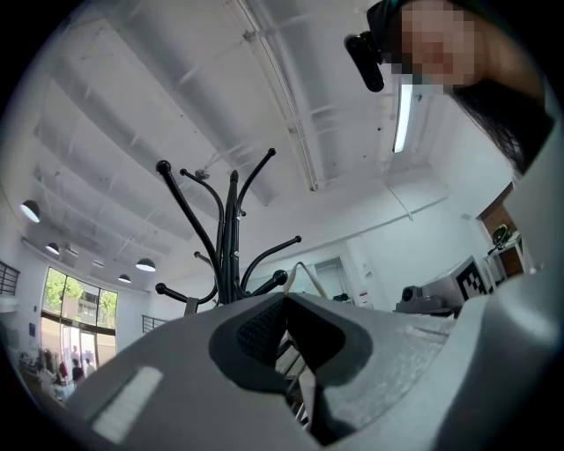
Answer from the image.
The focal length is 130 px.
What distance is there between the low hook located at (280,277) and the point at (359,274)? (in feet) Return JSON.
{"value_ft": 12}
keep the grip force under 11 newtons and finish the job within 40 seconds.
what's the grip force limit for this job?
under 11 newtons
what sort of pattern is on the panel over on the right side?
it has a blocky black and white pattern.
how far away is the point at (338,276) from the camera in this shot
(in feet) Return JSON.
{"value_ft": 13}
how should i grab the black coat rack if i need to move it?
hold it by the central pole rather than the curved arms so it doesn't tip.
Find the depth of the point at (319,173). (in feet) Return JSON.
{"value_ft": 8}
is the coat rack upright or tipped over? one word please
upright
For this image, determine the depth of the point at (185,267). (in feet) Return JSON.
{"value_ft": 11}
